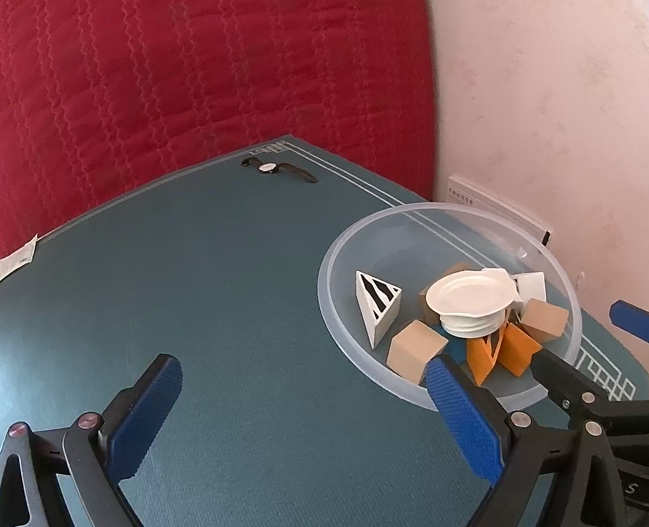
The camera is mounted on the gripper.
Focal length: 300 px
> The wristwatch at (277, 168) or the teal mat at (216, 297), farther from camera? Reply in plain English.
Between the teal mat at (216, 297) and the wristwatch at (277, 168), the one that lies farther from the camera is the wristwatch.
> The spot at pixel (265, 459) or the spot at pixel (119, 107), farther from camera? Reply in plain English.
Between the spot at pixel (119, 107) and the spot at pixel (265, 459), the one that lies farther from the camera is the spot at pixel (119, 107).
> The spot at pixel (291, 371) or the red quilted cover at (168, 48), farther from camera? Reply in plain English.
Between the red quilted cover at (168, 48) and the spot at pixel (291, 371), the one that lies farther from the camera is the red quilted cover at (168, 48).
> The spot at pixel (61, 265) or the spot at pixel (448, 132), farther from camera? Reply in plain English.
Between the spot at pixel (448, 132) and the spot at pixel (61, 265), the one that lies farther from the camera is the spot at pixel (448, 132).
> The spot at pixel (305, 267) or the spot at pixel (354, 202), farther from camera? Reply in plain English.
Between the spot at pixel (354, 202) and the spot at pixel (305, 267), the one that lies farther from the camera is the spot at pixel (354, 202).
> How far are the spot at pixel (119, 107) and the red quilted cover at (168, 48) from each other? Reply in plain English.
The real-world distance between the spot at pixel (119, 107) and the red quilted cover at (168, 48) is approximately 15.5 cm.
